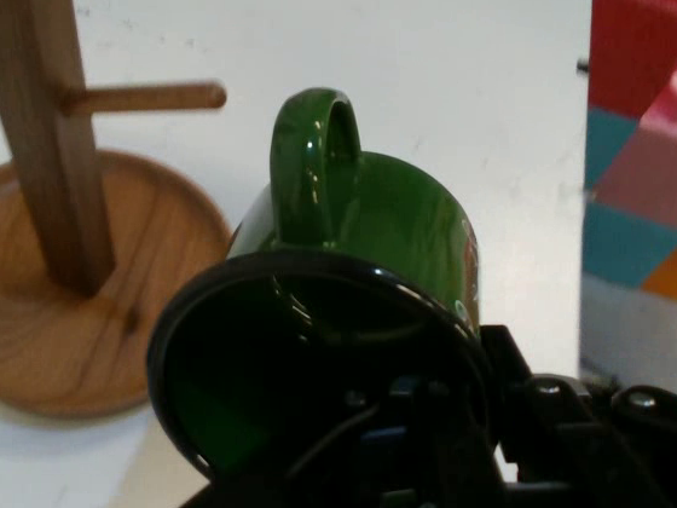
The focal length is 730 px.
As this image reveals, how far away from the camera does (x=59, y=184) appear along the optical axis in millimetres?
280

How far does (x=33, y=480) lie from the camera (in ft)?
1.048

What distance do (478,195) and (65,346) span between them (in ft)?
0.825

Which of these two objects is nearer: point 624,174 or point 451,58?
point 451,58

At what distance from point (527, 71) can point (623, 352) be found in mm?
883

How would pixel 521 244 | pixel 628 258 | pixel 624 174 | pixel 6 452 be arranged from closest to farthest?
pixel 6 452 < pixel 521 244 < pixel 624 174 < pixel 628 258

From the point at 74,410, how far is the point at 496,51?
379 millimetres

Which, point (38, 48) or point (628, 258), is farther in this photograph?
point (628, 258)

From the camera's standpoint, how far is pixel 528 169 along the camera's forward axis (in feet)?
1.546

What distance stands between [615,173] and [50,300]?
2.773ft

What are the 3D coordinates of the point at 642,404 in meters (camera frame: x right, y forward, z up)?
(0.056, 0.136, -0.028)

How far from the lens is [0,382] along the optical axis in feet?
1.088

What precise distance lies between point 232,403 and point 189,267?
0.621ft

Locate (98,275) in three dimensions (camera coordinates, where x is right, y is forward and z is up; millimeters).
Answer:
(-114, 349, -10)

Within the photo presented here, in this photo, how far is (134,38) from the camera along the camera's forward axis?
1.583ft

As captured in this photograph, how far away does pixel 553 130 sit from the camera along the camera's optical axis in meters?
0.497

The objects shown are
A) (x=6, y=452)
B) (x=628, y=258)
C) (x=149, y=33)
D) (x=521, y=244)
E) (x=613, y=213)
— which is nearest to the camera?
(x=6, y=452)

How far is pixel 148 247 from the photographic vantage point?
38.0cm

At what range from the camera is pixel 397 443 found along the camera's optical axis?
134 millimetres

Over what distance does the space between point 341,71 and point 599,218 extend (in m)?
0.749

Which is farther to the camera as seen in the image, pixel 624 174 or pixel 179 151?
pixel 624 174

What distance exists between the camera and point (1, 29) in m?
0.221

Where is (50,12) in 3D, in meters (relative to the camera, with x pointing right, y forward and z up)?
(-0.087, 0.222, 0.073)
